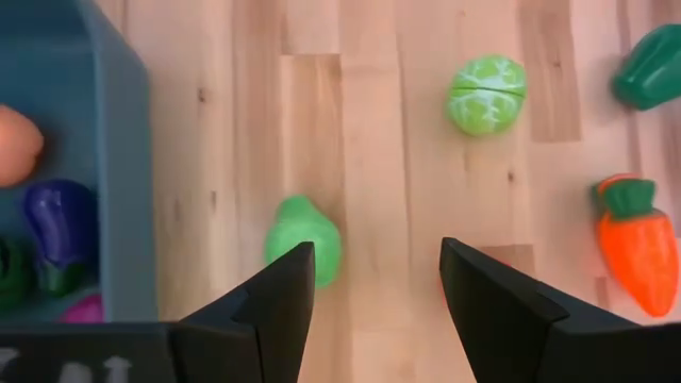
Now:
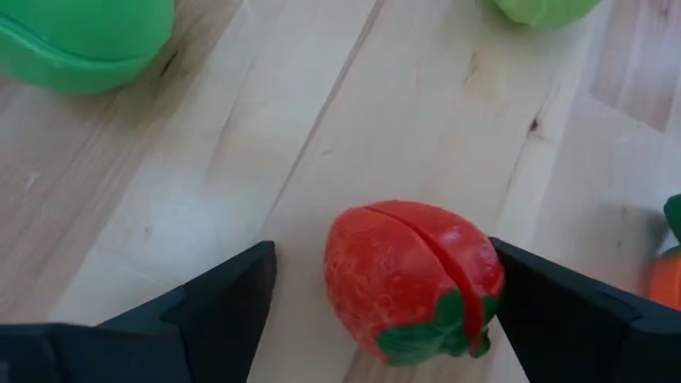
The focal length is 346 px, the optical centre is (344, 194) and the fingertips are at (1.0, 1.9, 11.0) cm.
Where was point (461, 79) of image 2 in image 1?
[463, 169]
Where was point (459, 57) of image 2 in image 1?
[457, 158]
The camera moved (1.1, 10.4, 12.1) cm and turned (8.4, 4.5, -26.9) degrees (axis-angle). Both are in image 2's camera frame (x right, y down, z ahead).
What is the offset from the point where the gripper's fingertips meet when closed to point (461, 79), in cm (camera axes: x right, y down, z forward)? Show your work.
Match in image 1: (463, 169)
Lens distortion: small
With the camera's turn undone = (463, 169) rotated by (-8.4, -4.5, 26.9) degrees = (422, 268)
Shift in y = 268 - 79 = 189 px
Pixels from centre = 268 - 194 = 74 px
Depth = (focal length * move down - pixels from centre * move ahead) / shift = (346 * 10.4 - 74 * 12.1) / 189 = (3598.4 - 895.4) / 189 = 2703 / 189 = 14.3 cm
Right of the camera = (x - centre x) * depth / focal length = (461 - 344) * 14.3 / 346 = 4.8 cm
Down from the camera = (y - centre y) * depth / focal length = (79 - 194) * 14.3 / 346 = -4.8 cm
From the fingertips = (right, down, depth) - fingertips = (4.8, -4.8, 14.3) - (1.0, 1.9, 11.0) = (3.8, -6.7, 3.3) cm
Is that point where the fingertips would close? no
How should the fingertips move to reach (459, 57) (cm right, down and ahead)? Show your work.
Match in image 1: (457, 158)
Lens distortion: small
With the camera's turn undone = (457, 158) rotated by (-8.4, -4.5, 26.9) degrees = (421, 255)
Shift in y = 255 - 57 = 198 px
Pixels from centre = 255 - 194 = 61 px
Depth = (focal length * move down - pixels from centre * move ahead) / shift = (346 * 10.4 - 61 * 12.1) / 198 = (3598.4 - 738.1) / 198 = 2860.3 / 198 = 14.4 cm
Right of the camera = (x - centre x) * depth / focal length = (459 - 344) * 14.4 / 346 = 4.8 cm
Down from the camera = (y - centre y) * depth / focal length = (57 - 194) * 14.4 / 346 = -5.7 cm
From the fingertips = (right, down, depth) - fingertips = (4.8, -5.7, 14.4) - (1.0, 1.9, 11.0) = (3.8, -7.6, 3.4) cm
Is that point where the fingertips would close? no
